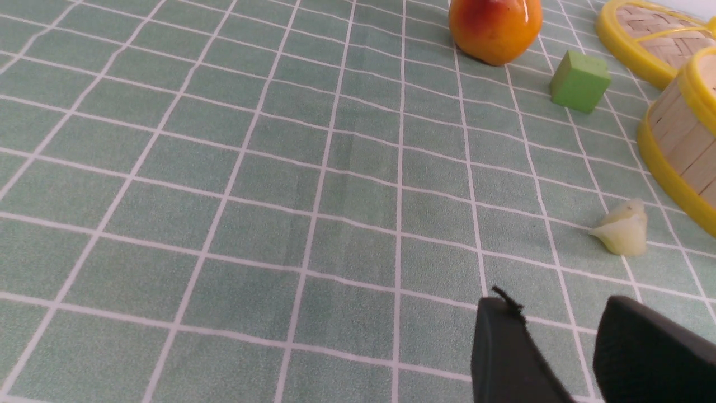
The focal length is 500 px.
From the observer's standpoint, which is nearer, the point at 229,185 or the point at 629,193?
the point at 229,185

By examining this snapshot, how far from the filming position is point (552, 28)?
1.856 feet

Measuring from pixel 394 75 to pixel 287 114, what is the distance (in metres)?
0.114

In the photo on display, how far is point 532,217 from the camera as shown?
1.084ft

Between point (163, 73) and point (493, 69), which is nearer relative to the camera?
point (163, 73)

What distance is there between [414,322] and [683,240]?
215 millimetres

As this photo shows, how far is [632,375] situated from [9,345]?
0.675 ft

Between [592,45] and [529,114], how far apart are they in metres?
0.204

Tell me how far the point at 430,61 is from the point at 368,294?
255 millimetres

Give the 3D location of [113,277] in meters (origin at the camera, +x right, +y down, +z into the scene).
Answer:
(-0.109, 0.031, 0.224)

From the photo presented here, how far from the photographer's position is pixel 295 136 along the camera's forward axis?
0.320 metres

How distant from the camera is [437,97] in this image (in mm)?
400

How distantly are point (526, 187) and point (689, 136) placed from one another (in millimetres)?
117

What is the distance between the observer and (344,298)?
0.249 meters

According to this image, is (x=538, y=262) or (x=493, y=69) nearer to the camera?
(x=538, y=262)

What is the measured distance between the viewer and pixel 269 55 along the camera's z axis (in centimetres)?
38.0

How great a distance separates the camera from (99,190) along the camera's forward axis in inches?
9.85

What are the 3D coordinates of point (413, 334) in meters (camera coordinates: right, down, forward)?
(0.025, 0.062, 0.245)

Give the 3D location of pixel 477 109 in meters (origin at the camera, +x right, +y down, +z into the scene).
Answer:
(0.092, -0.078, 0.402)

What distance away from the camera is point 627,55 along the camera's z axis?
50.7cm

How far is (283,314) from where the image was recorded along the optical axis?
0.766 ft
